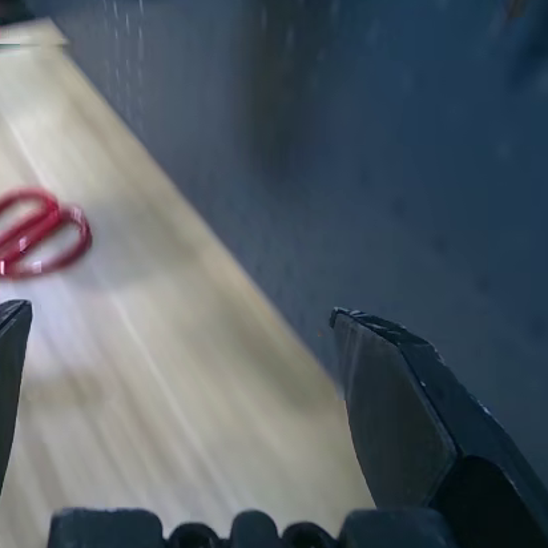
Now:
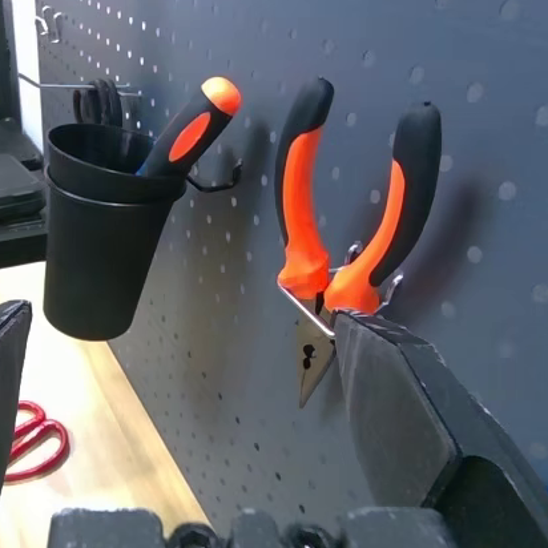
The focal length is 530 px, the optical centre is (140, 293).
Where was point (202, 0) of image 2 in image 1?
out of view
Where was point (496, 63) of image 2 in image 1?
out of view
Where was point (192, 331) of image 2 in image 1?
[252, 40]
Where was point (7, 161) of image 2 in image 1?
out of view
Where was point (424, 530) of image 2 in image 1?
on the gripper
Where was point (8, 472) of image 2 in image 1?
[19, 269]
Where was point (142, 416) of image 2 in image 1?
[175, 199]
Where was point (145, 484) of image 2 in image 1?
[188, 271]
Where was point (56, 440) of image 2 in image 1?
[74, 231]
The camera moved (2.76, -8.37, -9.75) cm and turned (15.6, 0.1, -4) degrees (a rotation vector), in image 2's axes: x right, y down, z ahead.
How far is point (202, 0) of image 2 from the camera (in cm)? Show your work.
Same point in image 1: out of view, so can't triangulate
Depth by eye ~ 31.3 cm
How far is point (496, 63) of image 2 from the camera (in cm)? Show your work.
Same point in image 1: out of view, so can't triangulate
Depth by eye ~ 16.9 cm
